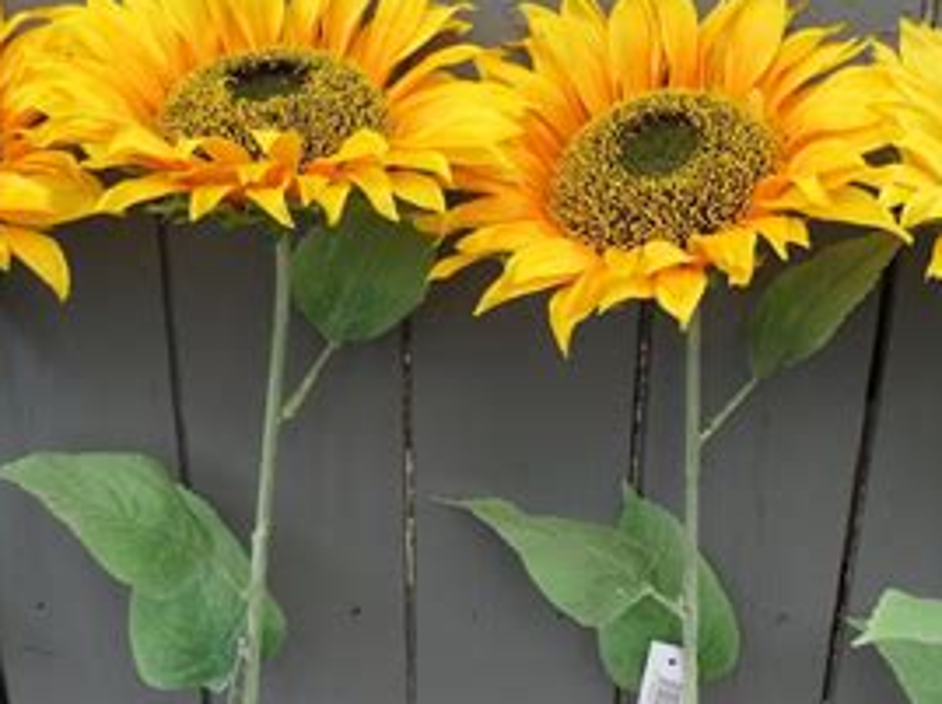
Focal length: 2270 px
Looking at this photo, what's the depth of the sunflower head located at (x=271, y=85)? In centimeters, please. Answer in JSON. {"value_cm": 97.5}
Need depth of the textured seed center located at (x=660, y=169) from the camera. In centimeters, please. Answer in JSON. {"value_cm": 96.9}
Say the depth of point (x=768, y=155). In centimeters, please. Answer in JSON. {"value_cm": 97.1}
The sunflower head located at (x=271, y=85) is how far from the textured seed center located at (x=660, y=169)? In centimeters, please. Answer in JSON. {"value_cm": 17.1}
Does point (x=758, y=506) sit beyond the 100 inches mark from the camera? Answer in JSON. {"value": false}
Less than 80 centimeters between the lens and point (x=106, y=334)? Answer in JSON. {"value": false}
